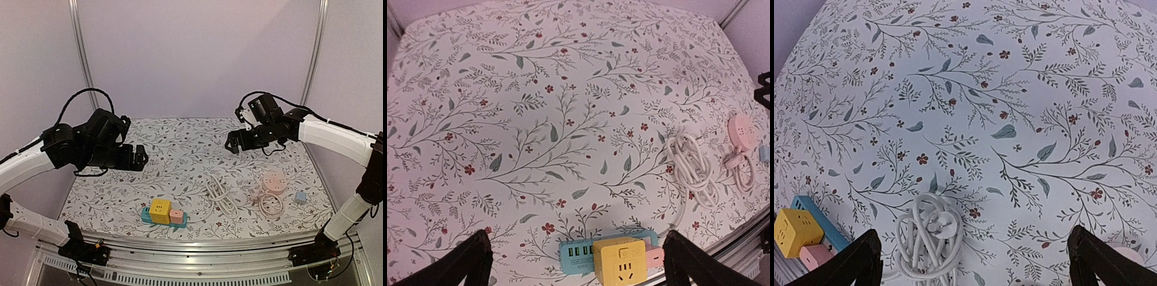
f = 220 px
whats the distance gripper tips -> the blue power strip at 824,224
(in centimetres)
33.3
